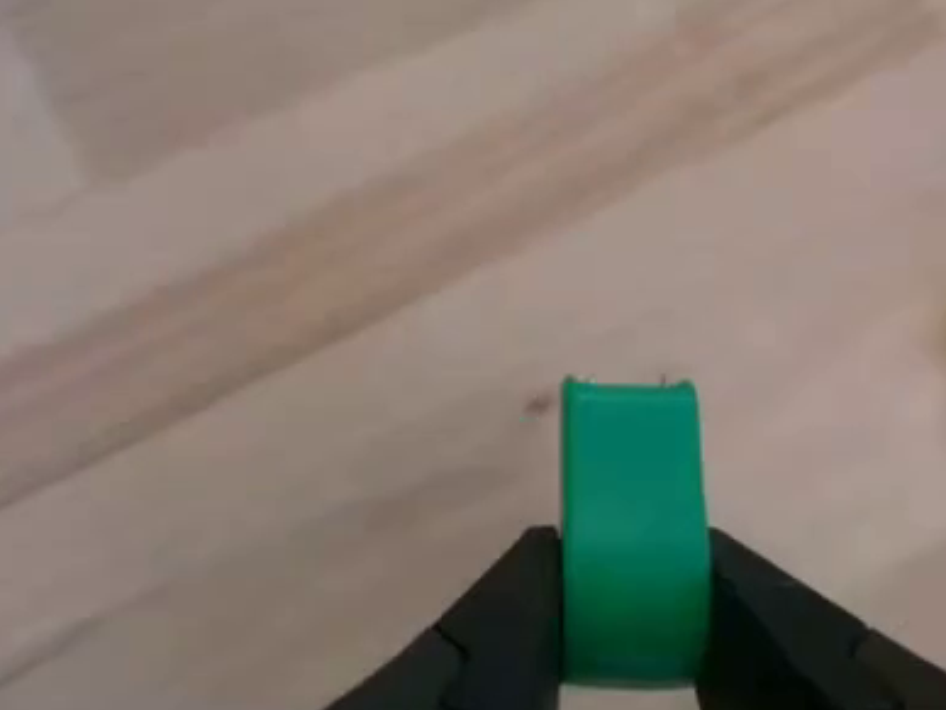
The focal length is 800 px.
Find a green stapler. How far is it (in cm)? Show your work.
Position in the image: (630, 530)
Opposite edges: (636, 384), (636, 686)
Size in pixels = 686 - 384 = 302 px
True size ~ 3.6 cm
Distance = focal length * true size / size in pixels = 800 * 3.6 / 302 = 9.5 cm
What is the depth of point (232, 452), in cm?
14.3
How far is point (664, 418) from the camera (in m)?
0.10
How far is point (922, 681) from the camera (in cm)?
6.5
